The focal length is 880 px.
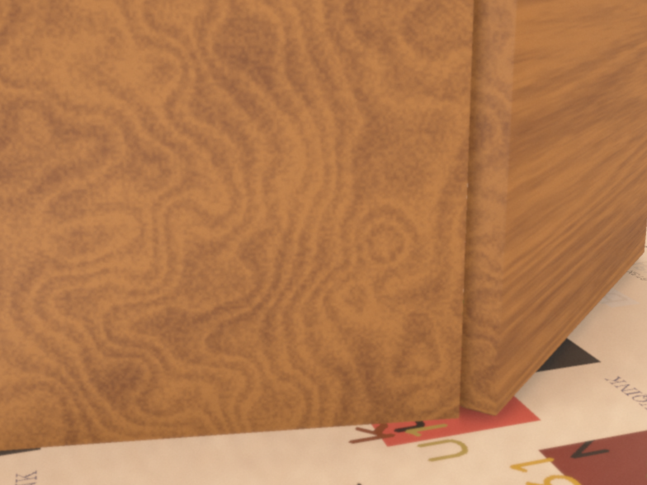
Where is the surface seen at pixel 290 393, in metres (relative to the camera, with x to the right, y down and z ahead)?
(-0.011, 0.052, 0.304)

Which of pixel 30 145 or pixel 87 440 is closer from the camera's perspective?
pixel 30 145

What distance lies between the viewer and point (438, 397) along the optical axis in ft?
1.02

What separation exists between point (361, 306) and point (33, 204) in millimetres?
111

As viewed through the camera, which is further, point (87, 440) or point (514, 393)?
point (514, 393)

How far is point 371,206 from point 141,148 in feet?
0.25

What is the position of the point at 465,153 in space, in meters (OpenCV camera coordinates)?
(0.046, -0.029, 0.286)

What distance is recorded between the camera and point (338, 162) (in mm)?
282

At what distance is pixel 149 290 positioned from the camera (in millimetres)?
287

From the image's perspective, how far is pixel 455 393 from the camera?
0.31m

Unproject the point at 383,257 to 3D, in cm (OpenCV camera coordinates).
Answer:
(2.0, 0.5, 29.3)

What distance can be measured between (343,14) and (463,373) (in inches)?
5.18

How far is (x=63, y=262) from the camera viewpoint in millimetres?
281

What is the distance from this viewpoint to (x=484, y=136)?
0.28m

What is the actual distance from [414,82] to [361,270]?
64 millimetres

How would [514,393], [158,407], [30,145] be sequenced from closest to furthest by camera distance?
[30,145], [158,407], [514,393]

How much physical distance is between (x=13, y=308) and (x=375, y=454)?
127 mm

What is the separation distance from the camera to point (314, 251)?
11.41 inches

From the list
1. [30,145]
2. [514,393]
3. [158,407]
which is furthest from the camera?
[514,393]

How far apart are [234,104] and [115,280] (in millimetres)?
69

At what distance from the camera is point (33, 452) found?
296 millimetres

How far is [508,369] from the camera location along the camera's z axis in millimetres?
314
